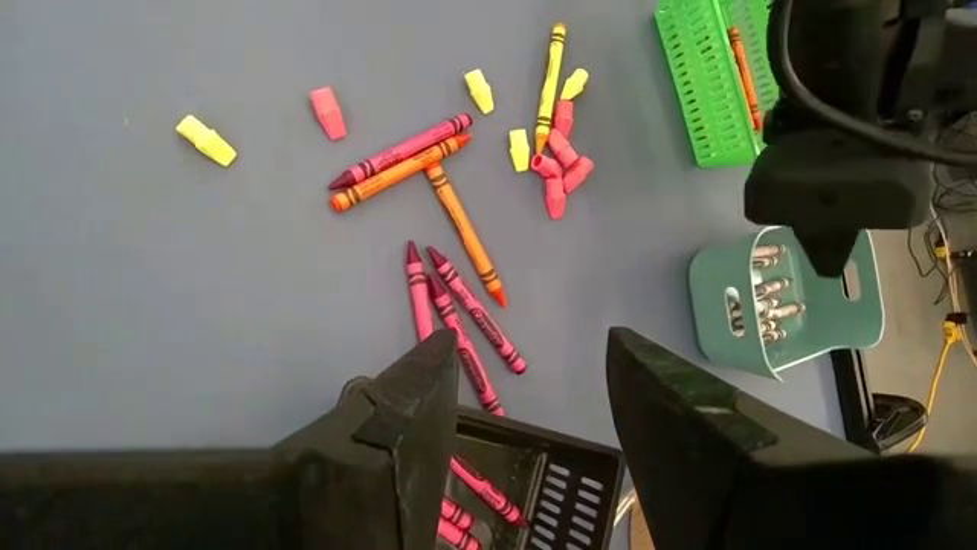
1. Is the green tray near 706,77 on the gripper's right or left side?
right
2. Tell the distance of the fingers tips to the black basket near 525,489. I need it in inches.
8.0 in
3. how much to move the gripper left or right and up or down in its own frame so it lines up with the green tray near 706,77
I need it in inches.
right by 5.7 in and up by 2.5 in
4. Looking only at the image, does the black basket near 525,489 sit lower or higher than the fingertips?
lower
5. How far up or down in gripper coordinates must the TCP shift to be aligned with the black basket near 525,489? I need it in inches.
down by 6.3 in
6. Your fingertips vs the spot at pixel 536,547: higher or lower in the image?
higher
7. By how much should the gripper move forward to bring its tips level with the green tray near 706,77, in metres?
0.281 m
